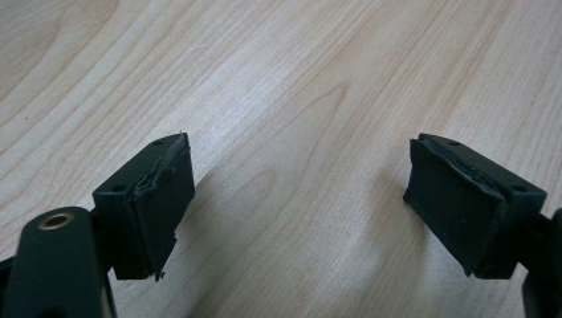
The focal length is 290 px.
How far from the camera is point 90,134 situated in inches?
4.38

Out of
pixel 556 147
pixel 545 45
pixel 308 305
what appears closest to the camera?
pixel 308 305

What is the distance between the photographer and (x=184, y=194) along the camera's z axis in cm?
8.5

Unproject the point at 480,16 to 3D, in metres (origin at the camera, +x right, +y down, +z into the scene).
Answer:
(0.097, -0.069, 0.139)

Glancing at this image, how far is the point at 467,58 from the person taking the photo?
0.419 ft

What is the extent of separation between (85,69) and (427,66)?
0.491 feet

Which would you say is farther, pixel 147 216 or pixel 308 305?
pixel 308 305

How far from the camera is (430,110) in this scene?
0.116 metres

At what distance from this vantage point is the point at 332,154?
0.354 feet

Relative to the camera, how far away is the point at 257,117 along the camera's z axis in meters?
0.115

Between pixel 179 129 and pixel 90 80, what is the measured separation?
0.048 m

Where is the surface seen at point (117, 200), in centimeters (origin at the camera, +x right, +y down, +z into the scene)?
(-3.4, 0.9, 5.9)

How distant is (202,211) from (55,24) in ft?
0.395

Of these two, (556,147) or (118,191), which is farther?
(556,147)

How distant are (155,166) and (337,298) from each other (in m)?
0.065

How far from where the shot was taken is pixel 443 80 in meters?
0.123

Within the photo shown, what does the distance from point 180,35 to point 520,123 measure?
0.150 metres

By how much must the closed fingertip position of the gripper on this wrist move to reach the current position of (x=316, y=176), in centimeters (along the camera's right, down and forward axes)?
(0.3, 0.4, -0.7)

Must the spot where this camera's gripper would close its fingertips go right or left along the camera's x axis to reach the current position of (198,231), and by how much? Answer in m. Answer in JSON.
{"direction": "left", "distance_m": 0.038}

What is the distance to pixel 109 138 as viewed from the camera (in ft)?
0.362

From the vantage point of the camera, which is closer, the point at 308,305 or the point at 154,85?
the point at 308,305

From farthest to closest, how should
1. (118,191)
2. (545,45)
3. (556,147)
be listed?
(545,45)
(556,147)
(118,191)

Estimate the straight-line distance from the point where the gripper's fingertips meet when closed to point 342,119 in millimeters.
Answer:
23

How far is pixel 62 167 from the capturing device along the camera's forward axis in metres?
0.105

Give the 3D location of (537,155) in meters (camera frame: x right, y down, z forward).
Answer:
(0.097, -0.001, 0.108)

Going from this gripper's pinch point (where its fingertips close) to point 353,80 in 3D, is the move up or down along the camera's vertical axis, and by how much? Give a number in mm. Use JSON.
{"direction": "up", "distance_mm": 36}

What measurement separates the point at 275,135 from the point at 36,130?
3.69 inches
